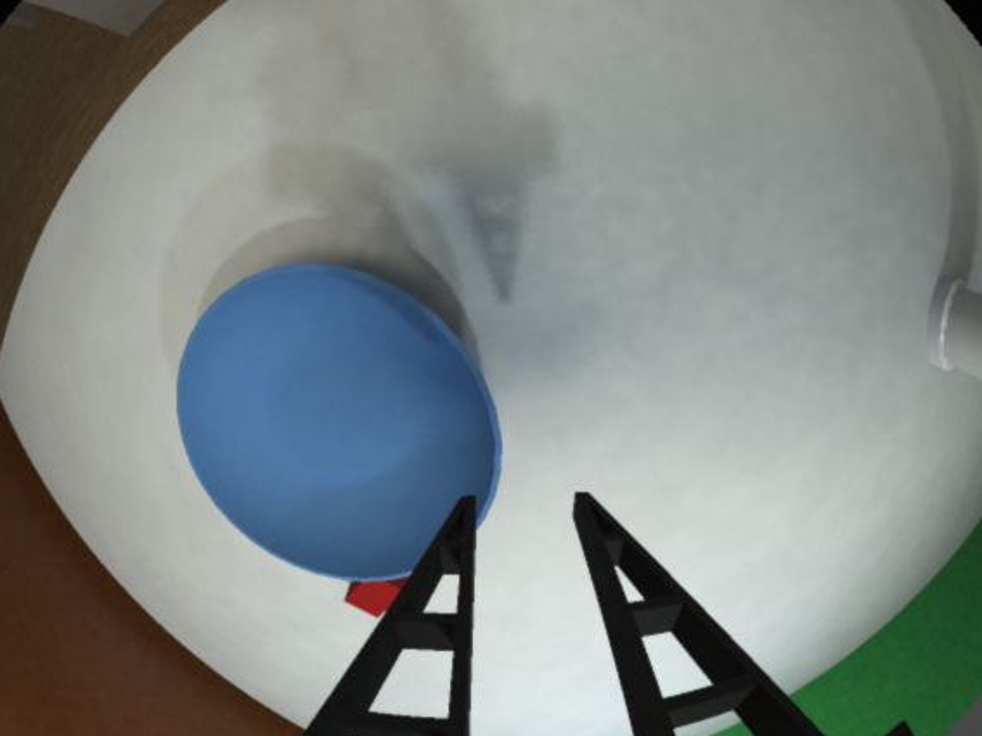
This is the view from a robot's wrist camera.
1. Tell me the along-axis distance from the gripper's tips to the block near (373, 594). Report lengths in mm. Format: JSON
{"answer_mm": 80}
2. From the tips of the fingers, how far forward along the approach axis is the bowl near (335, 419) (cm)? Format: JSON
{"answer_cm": 8.7}
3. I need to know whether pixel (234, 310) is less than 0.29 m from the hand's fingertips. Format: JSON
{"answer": true}
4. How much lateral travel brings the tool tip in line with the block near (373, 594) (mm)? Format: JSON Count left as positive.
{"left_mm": 87}
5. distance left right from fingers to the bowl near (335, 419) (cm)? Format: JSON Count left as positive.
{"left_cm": 9.2}
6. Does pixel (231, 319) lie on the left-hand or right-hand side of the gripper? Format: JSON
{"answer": "left"}
